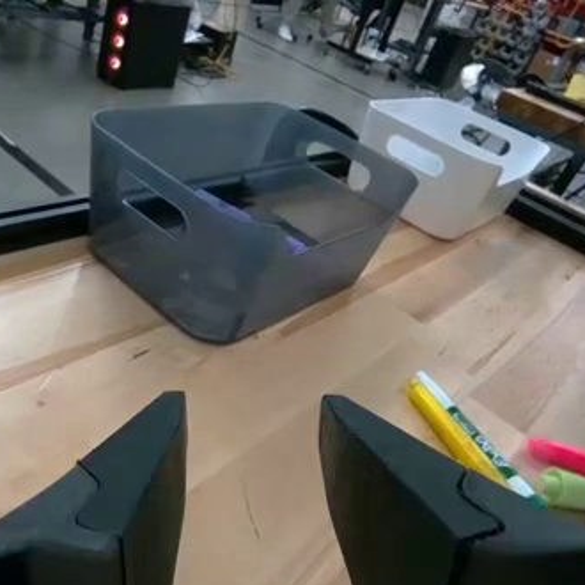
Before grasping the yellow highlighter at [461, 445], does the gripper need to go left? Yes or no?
no
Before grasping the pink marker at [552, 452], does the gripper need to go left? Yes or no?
no
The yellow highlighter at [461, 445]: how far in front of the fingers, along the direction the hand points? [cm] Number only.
16.5
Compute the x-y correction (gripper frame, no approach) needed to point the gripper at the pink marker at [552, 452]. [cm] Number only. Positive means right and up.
17.9, -12.1
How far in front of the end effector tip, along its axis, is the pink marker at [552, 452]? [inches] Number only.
7.0
